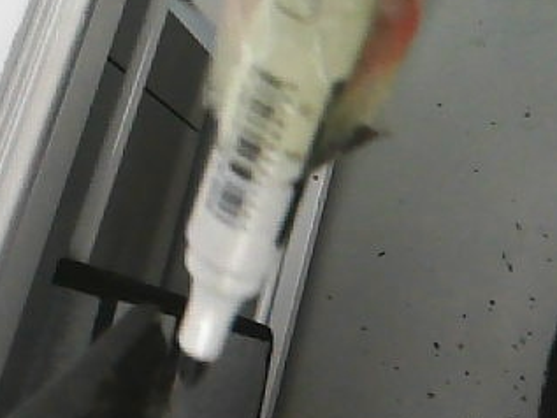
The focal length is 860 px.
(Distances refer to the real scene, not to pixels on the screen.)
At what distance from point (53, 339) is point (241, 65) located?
11.59 inches

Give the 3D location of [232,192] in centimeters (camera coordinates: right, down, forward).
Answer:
(-0.6, -0.2, 12.3)

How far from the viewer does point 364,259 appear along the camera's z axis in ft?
3.528

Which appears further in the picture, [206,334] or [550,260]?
[550,260]

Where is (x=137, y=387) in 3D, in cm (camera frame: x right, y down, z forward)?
(-1.5, 2.0, 10.1)

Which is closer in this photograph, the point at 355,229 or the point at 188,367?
the point at 188,367

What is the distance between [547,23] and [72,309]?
2.817 ft

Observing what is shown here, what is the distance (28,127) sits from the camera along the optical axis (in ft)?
0.938

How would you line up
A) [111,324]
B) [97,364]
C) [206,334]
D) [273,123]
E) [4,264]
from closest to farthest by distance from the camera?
[97,364] → [273,123] → [206,334] → [4,264] → [111,324]

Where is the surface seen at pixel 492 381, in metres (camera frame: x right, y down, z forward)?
(0.246, 0.198, 1.000)

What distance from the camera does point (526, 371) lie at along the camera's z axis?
0.992m

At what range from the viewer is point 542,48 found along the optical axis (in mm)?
1074

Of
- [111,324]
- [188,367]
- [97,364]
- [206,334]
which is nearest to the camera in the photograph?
[97,364]

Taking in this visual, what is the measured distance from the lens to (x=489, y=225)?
3.421 feet

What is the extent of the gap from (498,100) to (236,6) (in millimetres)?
1003

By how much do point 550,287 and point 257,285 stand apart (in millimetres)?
932

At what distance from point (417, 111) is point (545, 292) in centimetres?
27.7

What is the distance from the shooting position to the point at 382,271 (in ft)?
3.497

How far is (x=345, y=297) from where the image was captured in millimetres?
1070

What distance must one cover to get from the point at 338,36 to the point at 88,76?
22.7cm

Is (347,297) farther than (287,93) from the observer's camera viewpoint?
Yes

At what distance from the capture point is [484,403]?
3.273ft

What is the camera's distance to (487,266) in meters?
1.031
